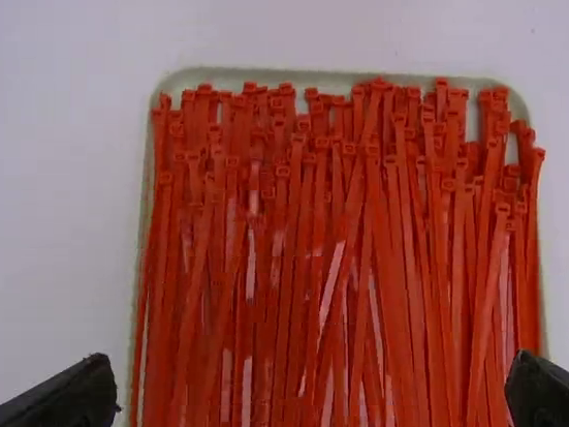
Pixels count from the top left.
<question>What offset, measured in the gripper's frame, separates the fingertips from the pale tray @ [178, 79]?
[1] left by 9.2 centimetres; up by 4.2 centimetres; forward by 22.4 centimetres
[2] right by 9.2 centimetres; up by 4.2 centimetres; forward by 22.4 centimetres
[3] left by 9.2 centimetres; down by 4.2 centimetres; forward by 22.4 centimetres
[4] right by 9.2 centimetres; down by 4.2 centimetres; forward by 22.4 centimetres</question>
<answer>[1] left by 9.2 centimetres; up by 4.2 centimetres; forward by 22.4 centimetres</answer>
